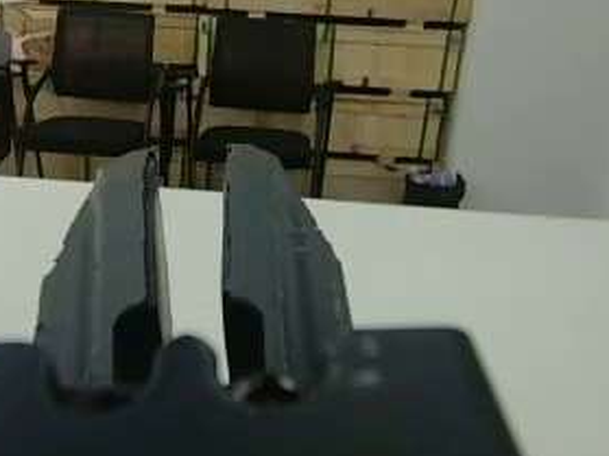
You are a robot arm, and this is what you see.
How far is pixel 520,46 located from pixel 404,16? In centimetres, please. 42.5 centimetres
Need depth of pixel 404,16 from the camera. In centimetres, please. 252.3 centimetres.
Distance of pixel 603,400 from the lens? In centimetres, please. 38.2 centimetres, roughly.
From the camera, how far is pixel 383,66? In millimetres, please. Maybe 2568 millimetres.
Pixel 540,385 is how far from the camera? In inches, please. 15.3 inches, roughly.
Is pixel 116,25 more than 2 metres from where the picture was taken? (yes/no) Yes
